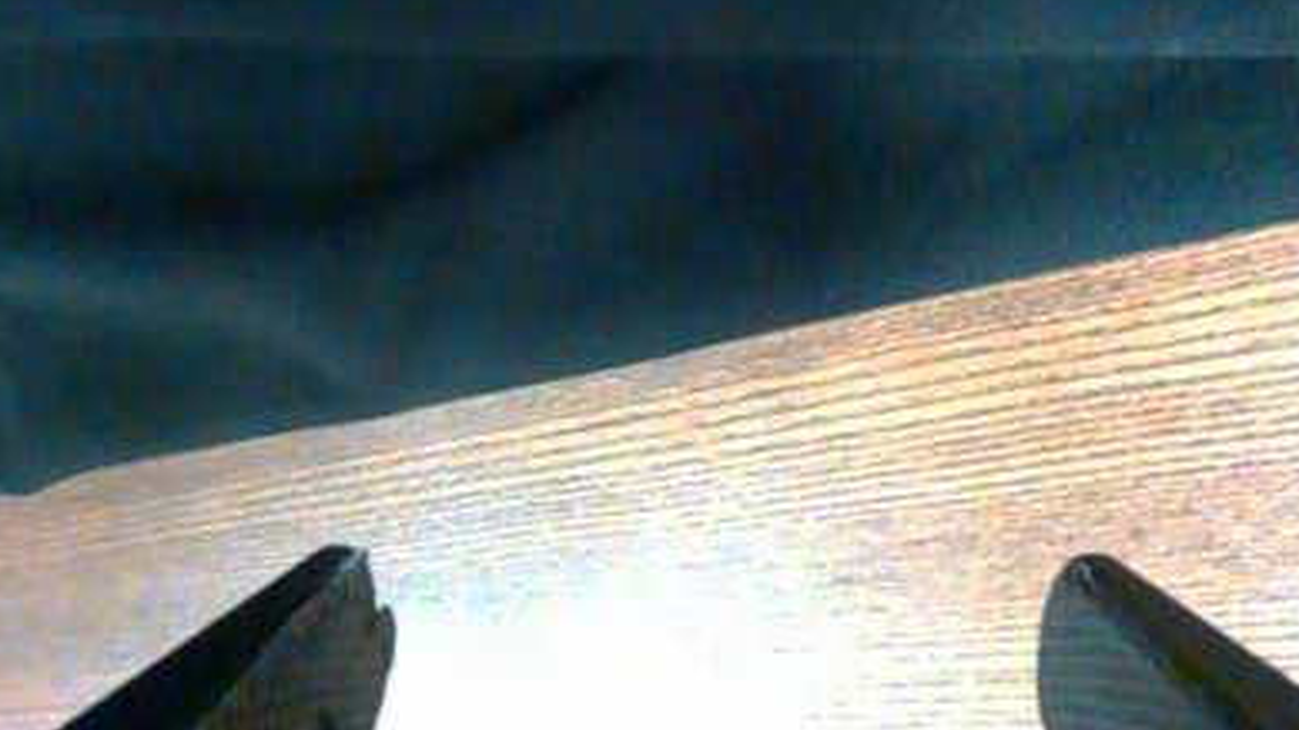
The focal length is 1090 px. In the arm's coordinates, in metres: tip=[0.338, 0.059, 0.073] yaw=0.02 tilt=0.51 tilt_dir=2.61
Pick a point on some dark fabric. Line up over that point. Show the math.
Dark fabric: at (366, 11)
Spot straight below the gripper: (941, 349)
Offset right in the image ≈ -0.105 m
Offset up in the image ≈ 0.052 m
Image right, in the arm's axes = (cos(yaw), sin(yaw)) = (cos(0.02), sin(0.02)) = (1.000, 0.020)
Image up, in the arm's axes = (-sin(yaw), cos(yaw)) = (-0.020, 1.000)
Move = offset right × image right + offset up × image up = -0.105 × (1.000, 0.020) + 0.052 × (-0.020, 1.000) = (-0.106, 0.050) m
Target = tip + move = (0.338, 0.059) + (-0.106, 0.050) = (0.232, 0.109) m
Length of the move = √((-0.106)² + 0.050²) = 0.117 m
Lined up before moving (within 0.02 m)? 0.117 ≥ 0.02, so no
